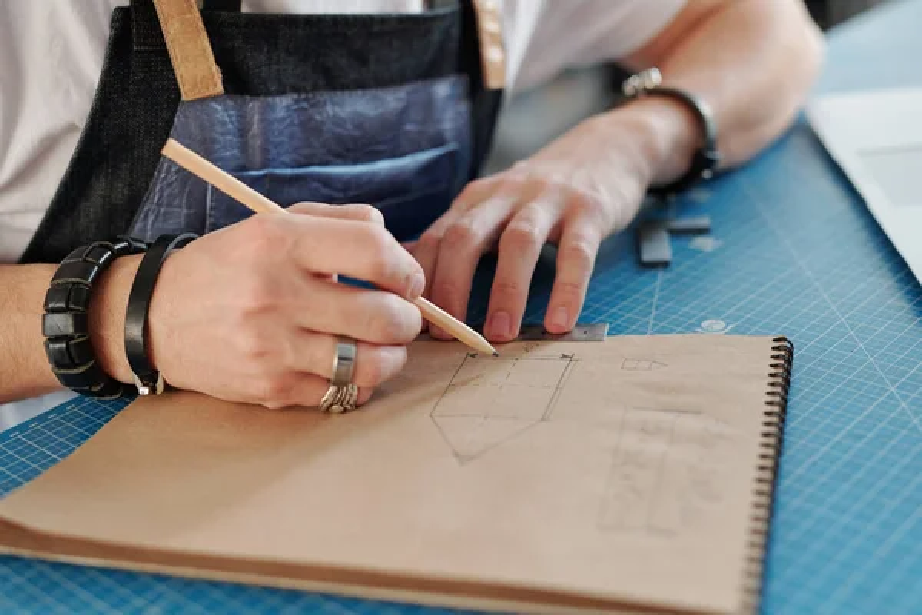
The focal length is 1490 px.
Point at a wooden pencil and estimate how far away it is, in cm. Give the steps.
Pixel: (271, 206)
Edges: (166, 145), (498, 354)
Apparent span = √((498 − 166)² + (354 − 145)²) = 392 px
Actual span ≈ 17.2 cm
Distance from the camera = focal length × actual span ÷ apparent span = 1490 × 17.2 ÷ 392 = 65.4 cm
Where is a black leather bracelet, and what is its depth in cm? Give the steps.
Pixel: (76, 317)
Edges: (72, 389), (89, 245)
Apparent span = √((89 − 72)² + (389 − 245)²) = 145 px
Actual span ≈ 6.6 cm
Distance from the camera = focal length × actual span ÷ apparent span = 1490 × 6.6 ÷ 145 = 67.8 cm
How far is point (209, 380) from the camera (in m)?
0.662
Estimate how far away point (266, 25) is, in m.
0.748
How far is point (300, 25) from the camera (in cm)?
76.2
